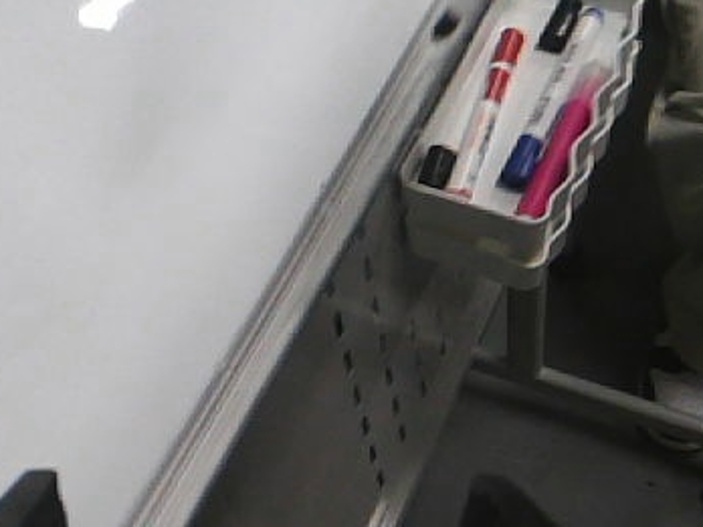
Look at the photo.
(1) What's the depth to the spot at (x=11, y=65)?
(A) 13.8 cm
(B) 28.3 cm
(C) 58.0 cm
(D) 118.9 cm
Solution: (B) 28.3 cm
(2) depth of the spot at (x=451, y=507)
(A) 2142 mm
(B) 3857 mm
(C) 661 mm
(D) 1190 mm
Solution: (D) 1190 mm
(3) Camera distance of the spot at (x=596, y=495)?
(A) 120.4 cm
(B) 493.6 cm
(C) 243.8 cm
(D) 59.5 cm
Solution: (A) 120.4 cm
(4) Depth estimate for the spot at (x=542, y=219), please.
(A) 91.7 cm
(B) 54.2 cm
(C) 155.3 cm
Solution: (B) 54.2 cm
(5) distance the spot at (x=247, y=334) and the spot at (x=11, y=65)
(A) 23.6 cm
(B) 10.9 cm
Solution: (B) 10.9 cm
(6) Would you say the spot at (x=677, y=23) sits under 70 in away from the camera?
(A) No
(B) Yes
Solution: (B) Yes
